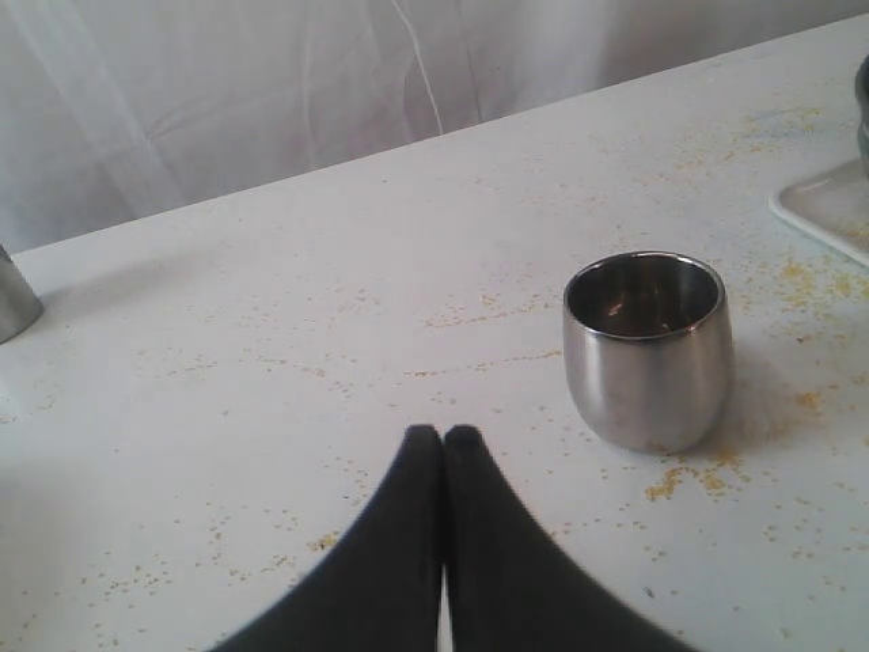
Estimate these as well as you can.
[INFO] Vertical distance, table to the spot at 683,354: 6.2 cm
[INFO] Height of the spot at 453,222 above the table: 0.0 cm
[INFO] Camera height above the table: 25.3 cm
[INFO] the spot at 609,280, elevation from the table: 6.6 cm
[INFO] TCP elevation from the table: 16.2 cm
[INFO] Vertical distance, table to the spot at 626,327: 4.1 cm
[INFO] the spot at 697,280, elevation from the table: 7.0 cm
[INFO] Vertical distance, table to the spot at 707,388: 3.9 cm
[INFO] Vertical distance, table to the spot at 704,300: 6.5 cm
